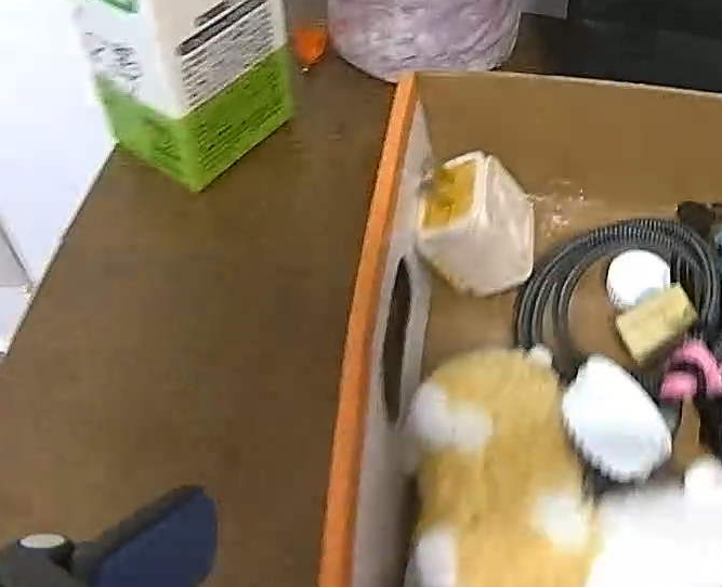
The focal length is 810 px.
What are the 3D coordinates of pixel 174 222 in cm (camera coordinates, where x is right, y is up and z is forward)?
(-8.9, 3.3, 37.7)

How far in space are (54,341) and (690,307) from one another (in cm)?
26.6

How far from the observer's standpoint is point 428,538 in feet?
0.748

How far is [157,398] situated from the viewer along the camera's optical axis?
32.1cm

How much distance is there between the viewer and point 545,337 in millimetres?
319

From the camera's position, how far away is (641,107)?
12.76 inches

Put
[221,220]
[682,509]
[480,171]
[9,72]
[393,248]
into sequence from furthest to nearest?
[9,72] > [221,220] > [480,171] > [393,248] > [682,509]

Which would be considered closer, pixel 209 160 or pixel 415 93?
pixel 415 93

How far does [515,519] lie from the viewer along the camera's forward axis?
0.226 meters

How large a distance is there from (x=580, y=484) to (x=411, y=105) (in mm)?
166

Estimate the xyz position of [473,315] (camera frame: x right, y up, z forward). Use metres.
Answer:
(0.047, -0.009, 0.334)

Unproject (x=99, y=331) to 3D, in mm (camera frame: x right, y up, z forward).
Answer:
(-115, -17, 342)

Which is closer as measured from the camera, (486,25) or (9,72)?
(486,25)

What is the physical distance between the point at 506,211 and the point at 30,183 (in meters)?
0.623

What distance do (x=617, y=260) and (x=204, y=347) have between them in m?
0.179

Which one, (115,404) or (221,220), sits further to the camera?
(221,220)

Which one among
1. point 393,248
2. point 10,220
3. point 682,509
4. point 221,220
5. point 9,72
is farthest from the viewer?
point 10,220

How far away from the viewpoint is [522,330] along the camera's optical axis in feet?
1.055

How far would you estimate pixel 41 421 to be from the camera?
0.317 metres

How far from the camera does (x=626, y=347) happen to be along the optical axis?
0.988ft

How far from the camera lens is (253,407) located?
0.317m

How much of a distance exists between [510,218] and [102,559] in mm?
242

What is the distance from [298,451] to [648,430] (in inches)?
5.17
